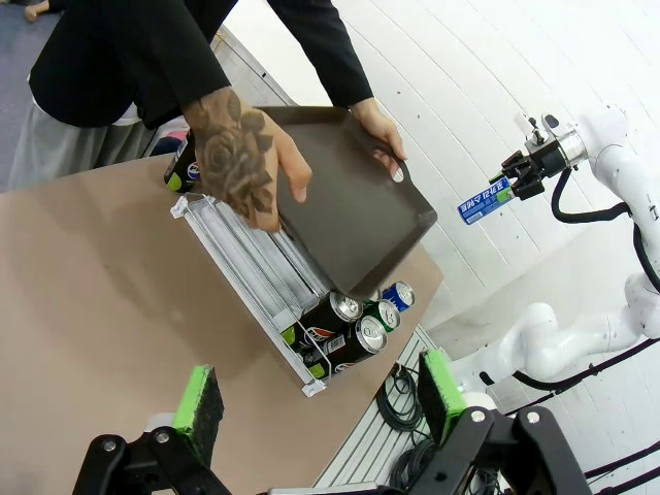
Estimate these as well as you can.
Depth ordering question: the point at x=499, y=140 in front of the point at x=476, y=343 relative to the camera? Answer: Yes.
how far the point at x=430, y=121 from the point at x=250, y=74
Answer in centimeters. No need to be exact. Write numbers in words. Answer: One hundred six centimetres.
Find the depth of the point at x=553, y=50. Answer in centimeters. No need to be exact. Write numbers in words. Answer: One hundred forty-three centimetres.
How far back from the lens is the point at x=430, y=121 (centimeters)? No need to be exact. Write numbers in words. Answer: One hundred eighty-nine centimetres.
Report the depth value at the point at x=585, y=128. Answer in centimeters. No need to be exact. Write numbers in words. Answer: Sixty centimetres.
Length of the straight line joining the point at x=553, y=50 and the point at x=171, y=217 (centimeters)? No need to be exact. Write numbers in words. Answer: One hundred eighty-seven centimetres.
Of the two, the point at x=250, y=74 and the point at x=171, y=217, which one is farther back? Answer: The point at x=250, y=74.
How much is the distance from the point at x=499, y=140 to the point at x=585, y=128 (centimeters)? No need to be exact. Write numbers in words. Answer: One hundred twenty-four centimetres.
